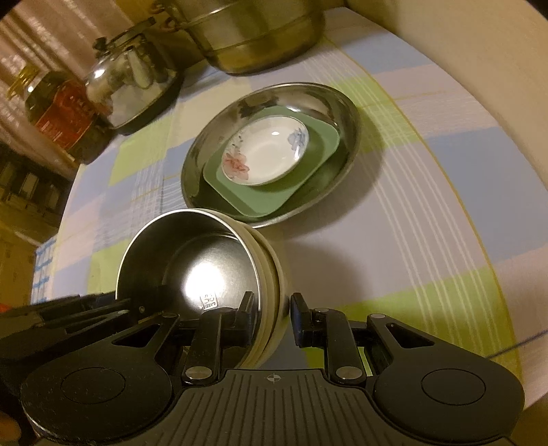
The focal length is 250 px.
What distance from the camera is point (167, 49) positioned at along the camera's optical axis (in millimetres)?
475

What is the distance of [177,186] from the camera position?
0.35 metres

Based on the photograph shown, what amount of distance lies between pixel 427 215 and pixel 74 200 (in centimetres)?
71.5

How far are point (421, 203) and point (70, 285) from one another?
22.26 inches

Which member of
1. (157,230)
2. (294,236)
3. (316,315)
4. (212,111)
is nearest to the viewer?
(316,315)

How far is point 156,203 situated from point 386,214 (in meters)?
0.31

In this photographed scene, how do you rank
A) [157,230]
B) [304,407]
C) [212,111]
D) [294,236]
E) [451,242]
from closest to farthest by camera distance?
[304,407], [157,230], [451,242], [294,236], [212,111]

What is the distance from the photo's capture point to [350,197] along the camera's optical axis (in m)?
0.24

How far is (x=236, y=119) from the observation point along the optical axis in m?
0.32

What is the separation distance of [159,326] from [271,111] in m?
0.30

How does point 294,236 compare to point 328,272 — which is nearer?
point 328,272

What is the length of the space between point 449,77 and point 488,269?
27.7 centimetres

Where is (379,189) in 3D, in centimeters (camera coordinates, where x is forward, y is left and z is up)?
(22.8, -10.2, 4.6)

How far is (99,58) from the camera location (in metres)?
0.38

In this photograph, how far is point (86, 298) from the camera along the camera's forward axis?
0.510 ft

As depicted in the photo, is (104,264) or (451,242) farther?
(104,264)

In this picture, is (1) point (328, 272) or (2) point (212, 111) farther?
(2) point (212, 111)

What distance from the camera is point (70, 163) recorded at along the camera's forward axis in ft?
5.33

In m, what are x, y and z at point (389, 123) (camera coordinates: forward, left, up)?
(0.253, -0.135, 0.131)

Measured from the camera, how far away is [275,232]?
252mm

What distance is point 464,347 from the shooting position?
0.477 ft

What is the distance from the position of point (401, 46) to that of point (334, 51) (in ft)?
0.39

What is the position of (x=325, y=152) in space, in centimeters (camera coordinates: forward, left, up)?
(25.4, -5.5, 8.8)
